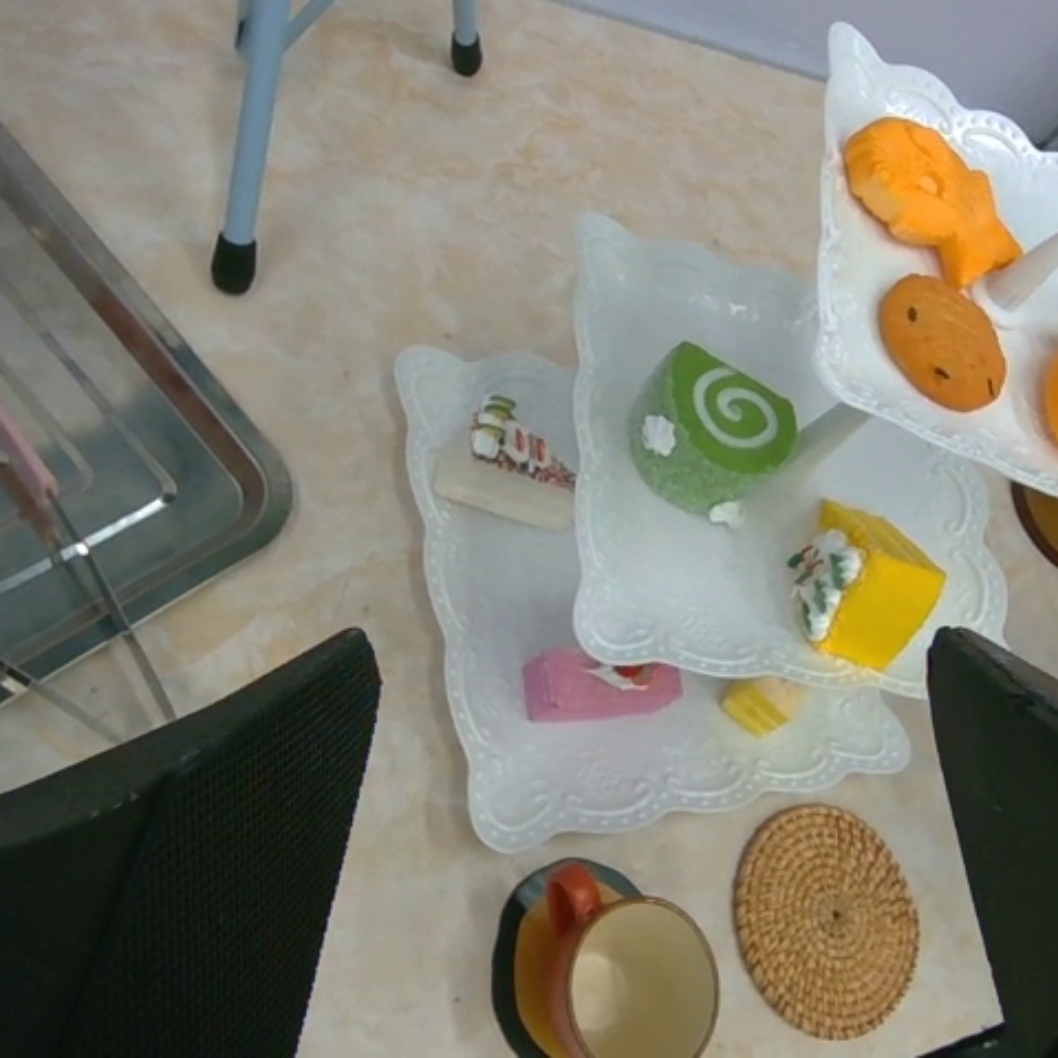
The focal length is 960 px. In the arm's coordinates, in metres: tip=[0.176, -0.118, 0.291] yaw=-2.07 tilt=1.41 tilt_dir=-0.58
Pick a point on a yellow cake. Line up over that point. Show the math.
Yellow cake: at (757, 706)
Going straight down, the gripper lands at: (318, 903)
Offset right in the picture ≈ 0.190 m
Offset up in the picture ≈ 0.103 m
Picture right, in the arm's axes = (cos(yaw), sin(yaw)) = (cos(-2.07), sin(-2.07)) = (-0.479, -0.878)
Picture up, in the arm's axes = (-sin(yaw), cos(yaw)) = (0.878, -0.479)
Move = offset right × picture right + offset up × picture up = 0.190 × (-0.479, -0.878) + 0.103 × (0.878, -0.479) = (-0.001, -0.216) m
Target = tip + move = (0.176, -0.118) + (-0.001, -0.216) = (0.175, -0.334) m
Length of the move = √((-0.001)² + (-0.216)²) = 0.216 m
Lined up before the move (within 0.02 m)? 0.216 ≥ 0.02, so no
